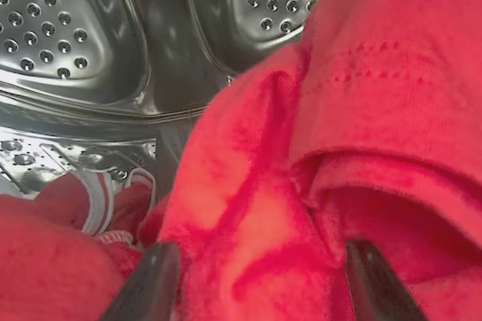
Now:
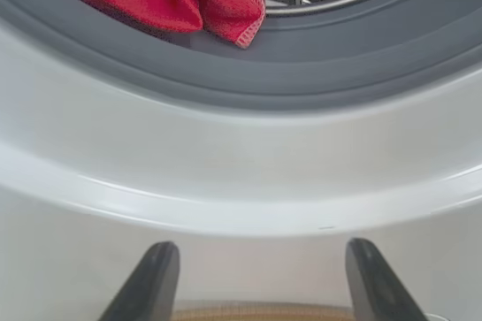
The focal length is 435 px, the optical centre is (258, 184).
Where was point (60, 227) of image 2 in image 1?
out of view
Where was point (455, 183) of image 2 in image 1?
out of view
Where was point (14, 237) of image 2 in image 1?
out of view
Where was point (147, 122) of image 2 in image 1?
out of view
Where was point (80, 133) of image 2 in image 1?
out of view
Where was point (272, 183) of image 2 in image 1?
out of view
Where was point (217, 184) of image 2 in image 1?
out of view
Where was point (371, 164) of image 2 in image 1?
out of view
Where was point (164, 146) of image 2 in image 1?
out of view
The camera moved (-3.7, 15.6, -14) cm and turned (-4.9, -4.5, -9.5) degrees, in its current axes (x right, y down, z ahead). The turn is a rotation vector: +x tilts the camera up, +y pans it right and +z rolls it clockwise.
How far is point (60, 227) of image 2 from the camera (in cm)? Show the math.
In image 1: out of view, so can't triangulate
Estimated depth ≈ 25.6 cm
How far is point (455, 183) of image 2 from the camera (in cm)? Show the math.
In image 1: out of view, so can't triangulate
Estimated depth ≈ 24.3 cm
